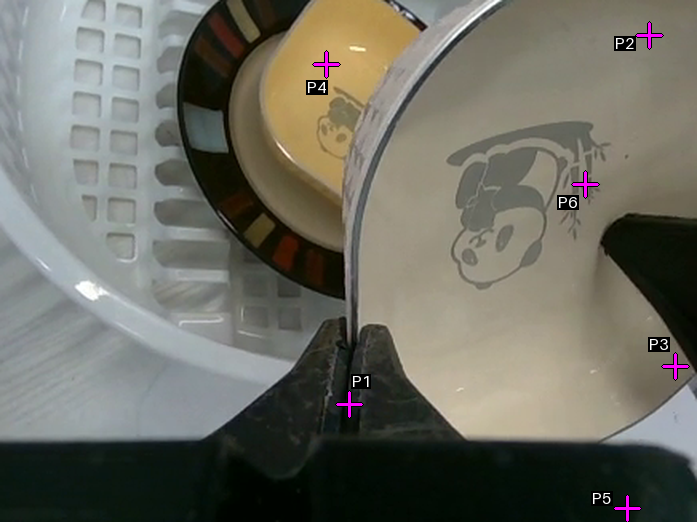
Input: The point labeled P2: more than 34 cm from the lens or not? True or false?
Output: False
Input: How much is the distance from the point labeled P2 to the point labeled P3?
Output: 11.0 cm
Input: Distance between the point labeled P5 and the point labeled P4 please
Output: 39.1 cm
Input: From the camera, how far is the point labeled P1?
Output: 9.4 cm
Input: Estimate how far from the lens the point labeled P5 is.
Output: 3.1 cm
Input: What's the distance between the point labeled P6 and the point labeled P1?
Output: 12.6 cm
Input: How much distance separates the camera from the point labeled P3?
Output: 20.5 cm
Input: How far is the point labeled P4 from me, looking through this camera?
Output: 39.7 cm
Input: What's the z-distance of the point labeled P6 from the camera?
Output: 18.8 cm
